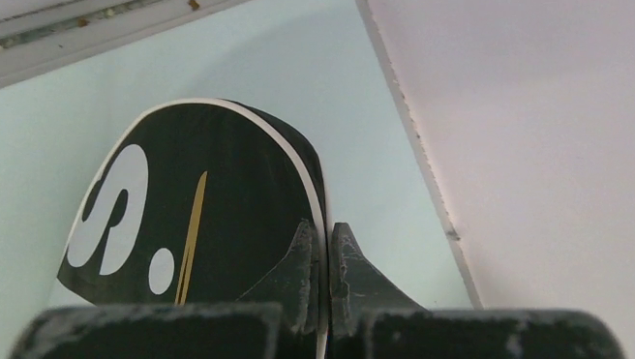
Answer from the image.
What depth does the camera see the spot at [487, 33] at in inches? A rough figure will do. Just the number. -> 14
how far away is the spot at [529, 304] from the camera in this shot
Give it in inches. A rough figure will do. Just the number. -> 19
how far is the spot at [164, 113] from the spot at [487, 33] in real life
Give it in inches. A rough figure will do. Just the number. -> 12
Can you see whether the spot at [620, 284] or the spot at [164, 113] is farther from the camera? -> spot at [620, 284]
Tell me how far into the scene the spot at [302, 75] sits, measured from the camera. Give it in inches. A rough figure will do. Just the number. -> 16
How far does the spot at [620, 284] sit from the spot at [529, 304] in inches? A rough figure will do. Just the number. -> 5
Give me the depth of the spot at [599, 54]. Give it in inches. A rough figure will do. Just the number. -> 12
